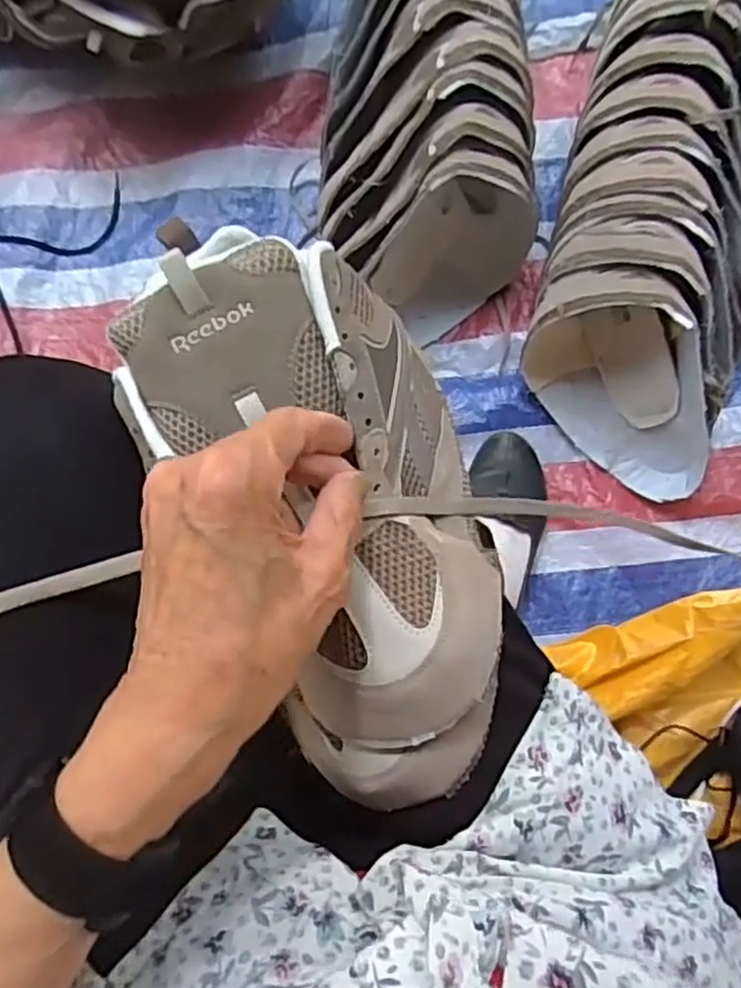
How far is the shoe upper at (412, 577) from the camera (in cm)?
32.4
